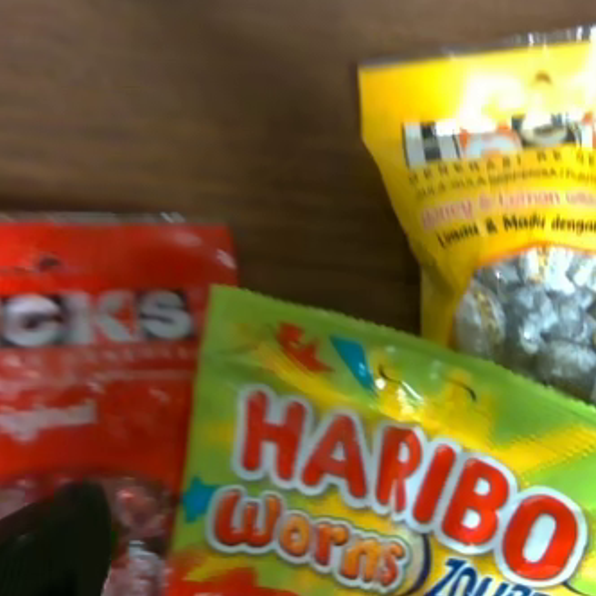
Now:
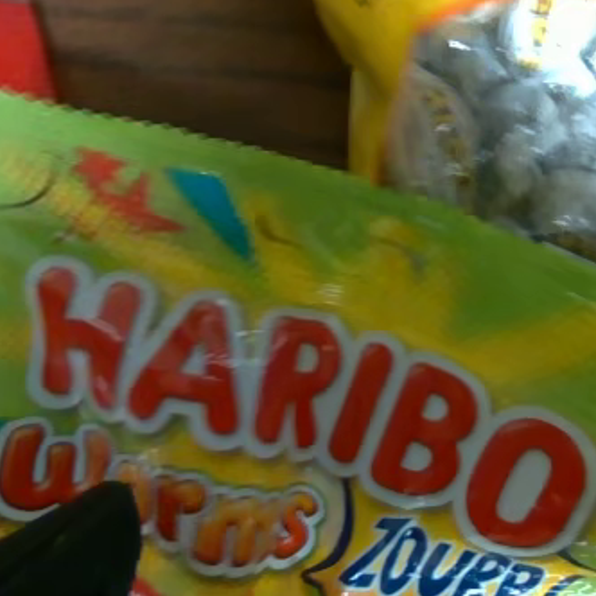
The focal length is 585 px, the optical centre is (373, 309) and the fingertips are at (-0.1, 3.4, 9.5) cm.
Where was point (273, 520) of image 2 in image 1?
[381, 557]
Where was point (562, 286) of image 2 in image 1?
[560, 411]
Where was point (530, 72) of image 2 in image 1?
[536, 284]
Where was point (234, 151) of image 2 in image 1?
[371, 327]
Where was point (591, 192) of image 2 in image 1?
[574, 355]
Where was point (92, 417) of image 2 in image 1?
[272, 485]
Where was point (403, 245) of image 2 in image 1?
[467, 386]
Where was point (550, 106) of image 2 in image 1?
[547, 301]
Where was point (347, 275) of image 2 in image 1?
[428, 402]
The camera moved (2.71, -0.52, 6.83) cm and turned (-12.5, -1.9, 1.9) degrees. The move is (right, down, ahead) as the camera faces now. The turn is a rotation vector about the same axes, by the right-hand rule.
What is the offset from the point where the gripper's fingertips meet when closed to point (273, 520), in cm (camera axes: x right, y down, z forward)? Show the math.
In image 1: (381, 557)
Lens distortion: small
Corrected for the turn = (381, 557) rotated by (12.5, 1.9, -1.9) degrees = (405, 417)
Parallax in x = 405 - 273 = 132 px
Pixels from centre = 405 - 373 = 32 px
Depth = (focal length * move right - pixels from centre * move ahead) / parallax = (585 * 2.71 - 32 * 6.83) / 132 = (1585.35 - 218.56) / 132 = 1366.79 / 132 = 10.4 cm
Right of the camera = (x - centre x) * depth / focal length = (273 - 373) * 10.4 / 585 = -1.8 cm
Down from the camera = (y - centre y) * depth / focal length = (520 - 309) * 10.4 / 585 = 3.8 cm
From the fingertips = (right, down, depth) - fingertips = (-1.8, 3.8, 10.4) - (-0.1, 3.4, 9.5) = (-1.7, 0.4, 0.9) cm
Would closing now pinch that exact spot? maybe
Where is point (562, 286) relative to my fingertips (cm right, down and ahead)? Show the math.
In image 1: (560, 411)
Lens distortion: small, but the shift is too small to rely on once the turn is undone
Estimated depth: about 9.0 cm
Right of the camera = (x - centre x) * depth / focal length = (562 - 373) * 9.0 / 585 = 2.9 cm
Down from the camera = (y - centre y) * depth / focal length = (286 - 309) * 9.0 / 585 = -0.4 cm
From the fingertips = (right, down, depth) - fingertips = (2.9, -0.4, 9.0) - (-0.1, 3.4, 9.5) = (3.0, -3.8, -0.5) cm
Would closing now pinch that exact spot? no
